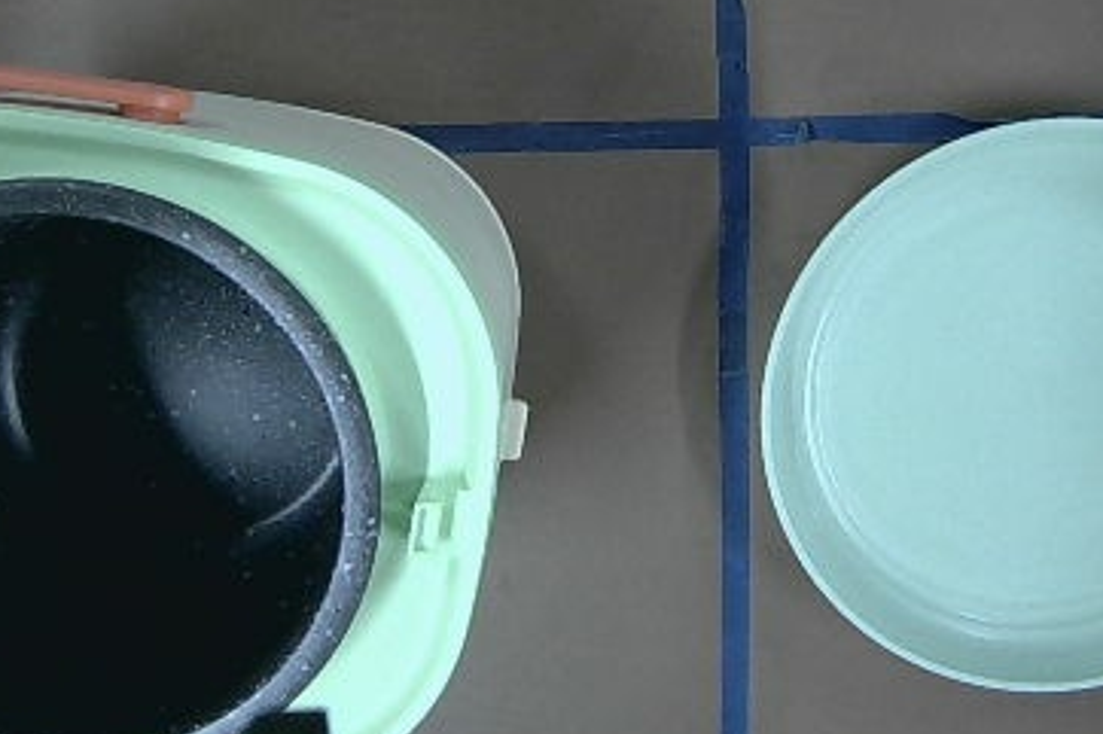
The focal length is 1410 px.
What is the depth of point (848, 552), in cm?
49.4
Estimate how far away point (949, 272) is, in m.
0.486
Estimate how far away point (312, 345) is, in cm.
30.6
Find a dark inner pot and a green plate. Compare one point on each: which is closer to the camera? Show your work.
Dark inner pot: pixel (71, 464), depth ≈ 43.3 cm
Green plate: pixel (1058, 370), depth ≈ 49.4 cm
Compare the depths: 43.3 < 49.4
Answer: dark inner pot
